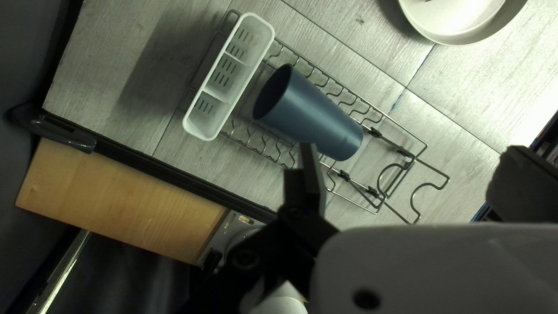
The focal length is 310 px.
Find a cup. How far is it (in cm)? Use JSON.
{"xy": [295, 109], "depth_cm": 39.5}
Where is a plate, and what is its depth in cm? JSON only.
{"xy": [454, 22], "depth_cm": 49.5}
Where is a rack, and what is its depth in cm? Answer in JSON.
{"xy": [276, 147], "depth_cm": 51.2}
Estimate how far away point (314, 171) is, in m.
0.12
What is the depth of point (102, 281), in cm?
50.5
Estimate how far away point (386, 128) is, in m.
0.54
